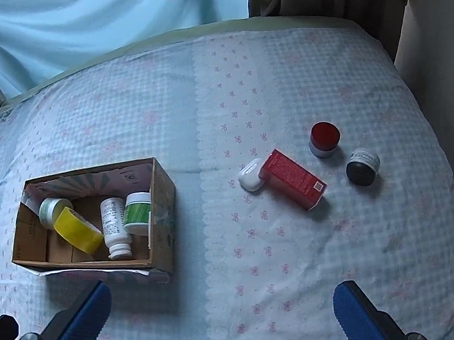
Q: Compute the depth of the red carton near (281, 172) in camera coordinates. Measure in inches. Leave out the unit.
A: 16
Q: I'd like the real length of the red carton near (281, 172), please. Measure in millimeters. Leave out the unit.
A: 103
